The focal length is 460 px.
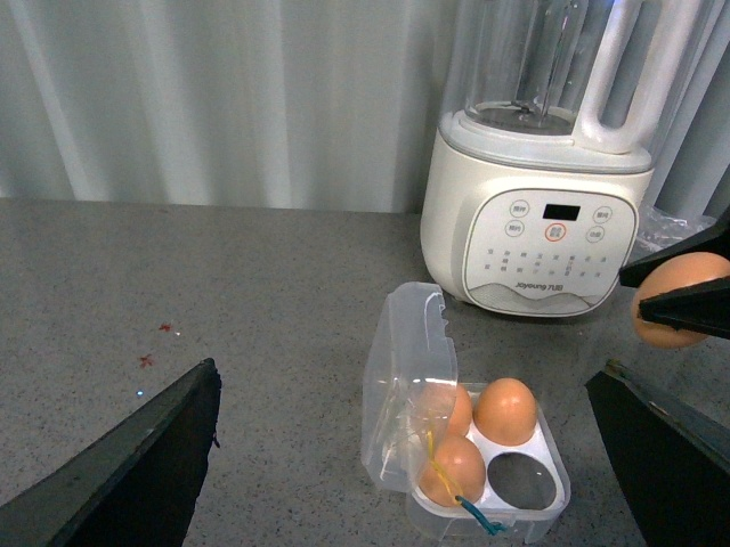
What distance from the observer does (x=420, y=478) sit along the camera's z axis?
25.1 centimetres

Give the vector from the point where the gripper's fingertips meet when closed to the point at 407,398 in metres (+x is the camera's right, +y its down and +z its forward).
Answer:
(0.012, 0.035, 0.117)

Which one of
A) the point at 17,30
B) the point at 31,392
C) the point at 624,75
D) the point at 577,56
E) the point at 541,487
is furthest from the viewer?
the point at 17,30

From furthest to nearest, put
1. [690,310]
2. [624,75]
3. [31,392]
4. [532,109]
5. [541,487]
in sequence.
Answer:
[532,109]
[624,75]
[31,392]
[541,487]
[690,310]

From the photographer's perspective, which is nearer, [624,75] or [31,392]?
[31,392]

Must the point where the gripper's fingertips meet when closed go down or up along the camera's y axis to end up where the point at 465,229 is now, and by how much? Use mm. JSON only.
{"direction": "up", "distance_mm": 70}

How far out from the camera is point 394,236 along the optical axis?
64.5 centimetres

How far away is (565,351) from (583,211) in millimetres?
144

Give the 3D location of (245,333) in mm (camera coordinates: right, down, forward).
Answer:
(-116, 52, 448)

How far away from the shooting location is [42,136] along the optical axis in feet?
2.123

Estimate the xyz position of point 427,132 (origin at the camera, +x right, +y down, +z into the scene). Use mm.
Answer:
(89, -210, 644)

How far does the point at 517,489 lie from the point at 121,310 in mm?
405

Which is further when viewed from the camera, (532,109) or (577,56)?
(532,109)

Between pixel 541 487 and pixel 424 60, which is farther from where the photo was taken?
pixel 424 60

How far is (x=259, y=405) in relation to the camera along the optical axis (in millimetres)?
373

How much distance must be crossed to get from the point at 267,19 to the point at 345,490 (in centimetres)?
54.2

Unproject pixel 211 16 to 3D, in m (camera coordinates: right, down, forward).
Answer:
(-0.190, -0.329, 0.562)

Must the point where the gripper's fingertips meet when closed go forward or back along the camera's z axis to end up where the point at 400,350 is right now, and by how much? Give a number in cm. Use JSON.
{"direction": "forward", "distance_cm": 12.8}

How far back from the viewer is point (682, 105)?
60.4cm

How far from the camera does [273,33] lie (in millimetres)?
570

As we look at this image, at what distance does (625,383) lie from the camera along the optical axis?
0.088 metres

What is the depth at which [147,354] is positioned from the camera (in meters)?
0.415

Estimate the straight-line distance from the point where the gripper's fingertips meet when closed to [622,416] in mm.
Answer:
44

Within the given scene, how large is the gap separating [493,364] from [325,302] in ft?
0.610

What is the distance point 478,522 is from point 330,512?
3.78 inches

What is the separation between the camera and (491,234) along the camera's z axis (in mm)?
420
